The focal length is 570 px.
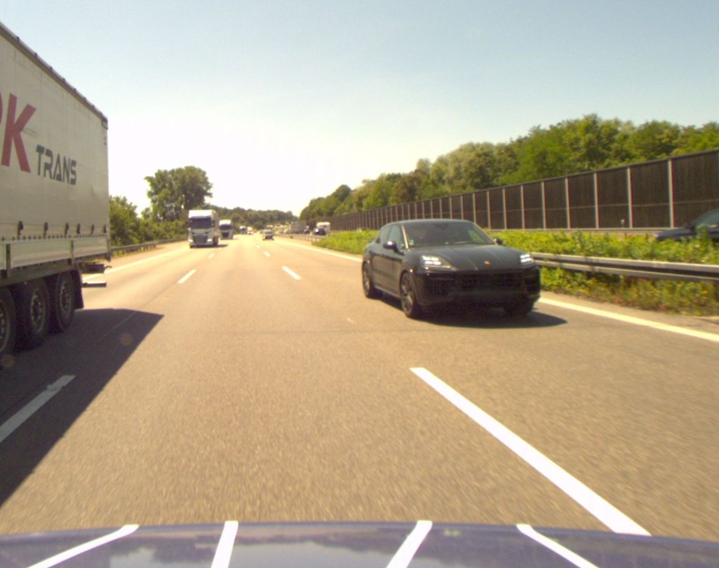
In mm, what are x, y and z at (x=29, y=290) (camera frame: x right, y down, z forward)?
(-4287, 108, 6646)

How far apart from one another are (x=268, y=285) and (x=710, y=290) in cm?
1121

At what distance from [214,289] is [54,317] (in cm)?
816

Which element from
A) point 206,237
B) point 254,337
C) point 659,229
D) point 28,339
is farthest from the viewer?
point 206,237

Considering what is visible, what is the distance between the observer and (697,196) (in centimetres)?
4092

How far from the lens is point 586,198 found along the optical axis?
5214 centimetres

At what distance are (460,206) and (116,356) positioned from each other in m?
73.8

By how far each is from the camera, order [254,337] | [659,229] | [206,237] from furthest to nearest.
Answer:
[206,237]
[659,229]
[254,337]

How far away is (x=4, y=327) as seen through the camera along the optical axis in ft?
20.0

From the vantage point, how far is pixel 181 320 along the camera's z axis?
1039 cm

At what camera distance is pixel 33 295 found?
23.0ft

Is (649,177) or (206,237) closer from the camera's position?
(649,177)

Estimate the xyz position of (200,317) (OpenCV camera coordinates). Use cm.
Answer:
(-318, 65, 1072)

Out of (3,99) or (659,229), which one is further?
(659,229)

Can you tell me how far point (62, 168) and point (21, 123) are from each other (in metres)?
1.74

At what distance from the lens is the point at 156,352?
764 cm

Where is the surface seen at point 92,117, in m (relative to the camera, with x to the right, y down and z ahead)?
(-5.04, -3.10, 9.64)

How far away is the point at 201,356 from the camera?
7.40 m

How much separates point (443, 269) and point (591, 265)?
3.15 metres

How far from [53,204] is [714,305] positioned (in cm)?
976

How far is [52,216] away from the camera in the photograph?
7.52 meters

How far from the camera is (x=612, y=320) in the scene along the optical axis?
11123 mm

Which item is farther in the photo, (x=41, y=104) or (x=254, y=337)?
(x=254, y=337)
